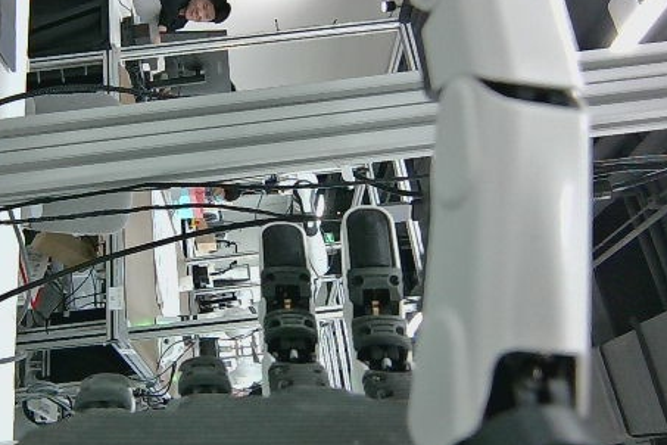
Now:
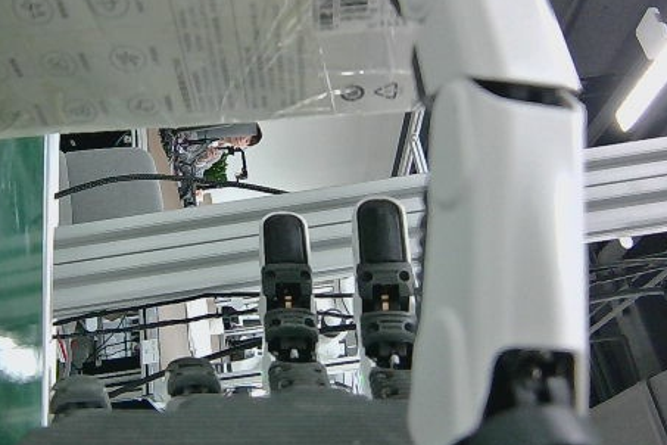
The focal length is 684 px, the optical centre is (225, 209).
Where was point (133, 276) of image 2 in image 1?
[83, 164]
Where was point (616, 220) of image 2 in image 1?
hidden
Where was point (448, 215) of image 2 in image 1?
on the gripper
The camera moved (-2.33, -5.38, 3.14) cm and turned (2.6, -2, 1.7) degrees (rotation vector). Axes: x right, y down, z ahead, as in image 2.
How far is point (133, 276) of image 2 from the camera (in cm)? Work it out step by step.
Same point in image 1: (83, 164)
Lens distortion: small
With the camera's turn undone = (83, 164) rotated by (-2.6, 2, -1.7) degrees = (107, 199)
Shift in y = 199 - 276 = -77 px
Pixels from centre = 199 - 209 = -10 px
Depth = (focal length × move down - pixels from centre × move ahead) / shift = (684 × (-5.38) - (-10) × 3.14) / (-77) = (-3679.92 - (-31.4)) / (-77) = -3648.52 / (-77) = 47.4 cm
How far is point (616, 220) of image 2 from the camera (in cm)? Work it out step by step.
Same point in image 1: hidden, so can't triangulate
Estimated depth ≈ 46.7 cm
